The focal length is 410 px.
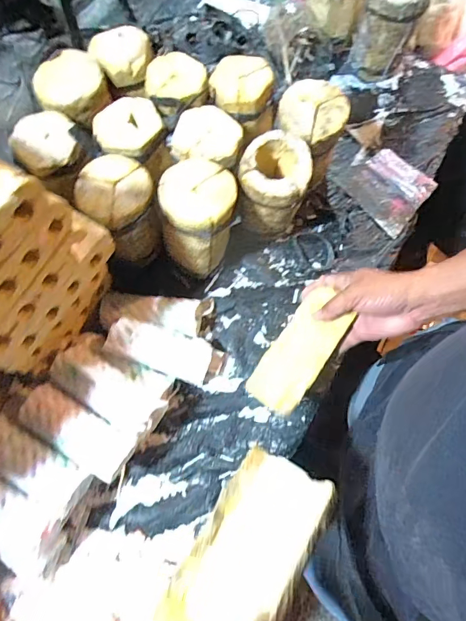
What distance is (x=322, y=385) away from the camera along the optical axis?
1.850 ft

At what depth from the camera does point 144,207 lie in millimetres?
486

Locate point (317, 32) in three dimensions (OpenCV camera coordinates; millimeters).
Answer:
(143, -473, 692)

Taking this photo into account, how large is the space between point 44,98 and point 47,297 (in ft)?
0.951

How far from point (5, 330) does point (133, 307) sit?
0.631ft

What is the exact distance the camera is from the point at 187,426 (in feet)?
1.820

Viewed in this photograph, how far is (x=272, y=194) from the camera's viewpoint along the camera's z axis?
1.616 ft

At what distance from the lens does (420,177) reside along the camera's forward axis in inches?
25.43

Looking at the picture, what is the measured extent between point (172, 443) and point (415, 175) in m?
0.551

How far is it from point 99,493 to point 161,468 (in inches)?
3.34

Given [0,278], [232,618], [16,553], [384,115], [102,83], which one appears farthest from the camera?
[384,115]

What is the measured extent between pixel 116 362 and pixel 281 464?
26.0 cm

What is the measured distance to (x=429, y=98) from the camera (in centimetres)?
71.8

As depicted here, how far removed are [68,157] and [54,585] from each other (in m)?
0.522

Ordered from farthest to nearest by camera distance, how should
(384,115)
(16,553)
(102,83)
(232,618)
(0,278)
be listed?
(384,115) > (102,83) > (16,553) > (0,278) > (232,618)

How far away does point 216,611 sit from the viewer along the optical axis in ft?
1.052

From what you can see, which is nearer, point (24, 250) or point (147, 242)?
point (24, 250)

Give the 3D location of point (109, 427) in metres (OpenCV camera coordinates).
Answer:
(-0.148, 0.141, 0.488)

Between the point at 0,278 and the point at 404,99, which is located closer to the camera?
the point at 0,278

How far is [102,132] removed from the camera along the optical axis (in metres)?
0.519

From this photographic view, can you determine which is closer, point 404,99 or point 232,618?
point 232,618

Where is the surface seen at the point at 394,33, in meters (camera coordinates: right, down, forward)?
(0.249, -0.428, 0.628)

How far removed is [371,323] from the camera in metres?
0.475
